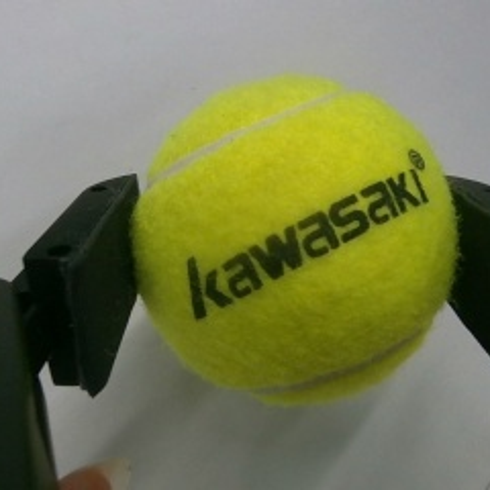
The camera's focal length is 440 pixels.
The real width of the tennis ball is roughly 6.2 centimeters.
